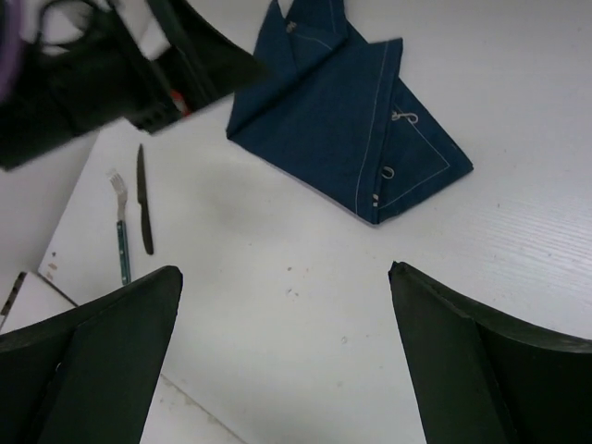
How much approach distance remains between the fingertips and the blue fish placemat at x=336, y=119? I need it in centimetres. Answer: 32.6
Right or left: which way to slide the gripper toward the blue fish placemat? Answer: right
